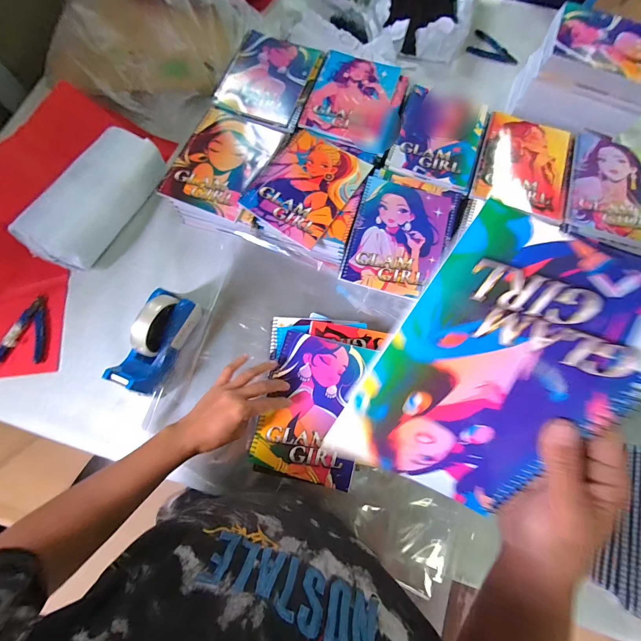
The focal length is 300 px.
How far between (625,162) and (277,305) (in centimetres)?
66.9

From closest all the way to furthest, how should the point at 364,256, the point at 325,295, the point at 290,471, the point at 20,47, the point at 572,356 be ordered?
the point at 572,356
the point at 290,471
the point at 364,256
the point at 325,295
the point at 20,47

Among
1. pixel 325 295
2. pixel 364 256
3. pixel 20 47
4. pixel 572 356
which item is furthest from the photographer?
pixel 20 47

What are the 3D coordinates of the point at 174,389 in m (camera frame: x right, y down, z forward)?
(-0.230, 0.108, 0.479)

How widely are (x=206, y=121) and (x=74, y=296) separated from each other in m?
0.388

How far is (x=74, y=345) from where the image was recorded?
502 mm

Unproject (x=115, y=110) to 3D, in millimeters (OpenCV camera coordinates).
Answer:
(-403, -413, 597)

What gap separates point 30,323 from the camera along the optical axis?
1.656ft

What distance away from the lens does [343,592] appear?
0.758 feet

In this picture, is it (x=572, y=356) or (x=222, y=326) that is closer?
(x=572, y=356)

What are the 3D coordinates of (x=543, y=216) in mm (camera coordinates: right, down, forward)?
(379, -178, 517)

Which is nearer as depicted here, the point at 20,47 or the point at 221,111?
the point at 221,111

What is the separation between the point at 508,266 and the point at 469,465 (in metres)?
0.154

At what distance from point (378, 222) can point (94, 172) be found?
470 millimetres

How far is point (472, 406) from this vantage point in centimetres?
20.7

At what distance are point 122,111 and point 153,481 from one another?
67.9cm

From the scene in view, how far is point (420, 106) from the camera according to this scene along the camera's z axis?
0.573 metres

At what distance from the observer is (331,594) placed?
0.742ft

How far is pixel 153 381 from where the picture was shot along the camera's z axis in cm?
44.9

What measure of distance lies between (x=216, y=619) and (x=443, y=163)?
2.116 ft

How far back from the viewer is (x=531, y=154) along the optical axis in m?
0.551

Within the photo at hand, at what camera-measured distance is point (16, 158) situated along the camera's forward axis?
0.553 m

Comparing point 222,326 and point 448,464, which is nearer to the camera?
point 448,464
